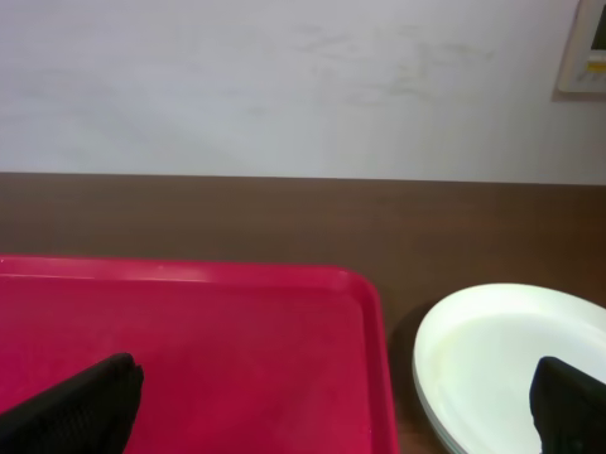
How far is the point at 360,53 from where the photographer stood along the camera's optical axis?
543mm

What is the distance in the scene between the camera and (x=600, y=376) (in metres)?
0.281

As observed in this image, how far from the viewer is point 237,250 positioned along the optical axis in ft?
1.473

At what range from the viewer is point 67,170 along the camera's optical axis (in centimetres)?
64.5

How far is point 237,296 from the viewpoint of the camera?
376 mm

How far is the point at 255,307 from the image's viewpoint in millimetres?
364

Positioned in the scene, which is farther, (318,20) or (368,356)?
(318,20)

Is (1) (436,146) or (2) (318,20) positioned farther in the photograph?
(1) (436,146)

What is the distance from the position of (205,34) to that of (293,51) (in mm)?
116

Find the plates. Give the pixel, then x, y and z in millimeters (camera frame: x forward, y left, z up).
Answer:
[501,360], at (297, -150, -100)

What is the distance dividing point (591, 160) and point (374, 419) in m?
0.577

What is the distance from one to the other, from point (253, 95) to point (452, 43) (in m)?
0.280

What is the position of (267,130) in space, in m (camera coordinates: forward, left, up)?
(0.602, 0.051, 0.141)

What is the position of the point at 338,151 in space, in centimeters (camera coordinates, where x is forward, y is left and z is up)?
(61.4, -5.5, 11.3)

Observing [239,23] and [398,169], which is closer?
[239,23]

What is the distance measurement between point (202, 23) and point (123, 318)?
38.5cm

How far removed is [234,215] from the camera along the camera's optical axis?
0.525 metres

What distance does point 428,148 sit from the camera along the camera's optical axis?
0.606 meters

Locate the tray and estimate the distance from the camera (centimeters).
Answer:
(160, 341), 33.0 centimeters
